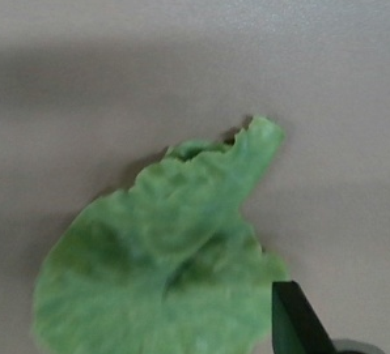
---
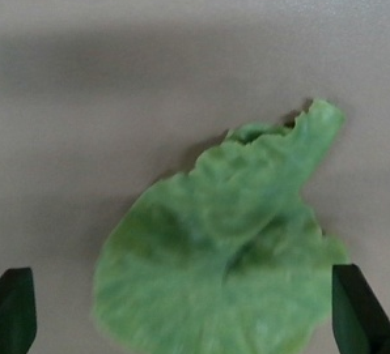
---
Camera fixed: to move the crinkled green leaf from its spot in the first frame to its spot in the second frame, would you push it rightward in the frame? yes
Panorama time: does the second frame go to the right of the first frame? no
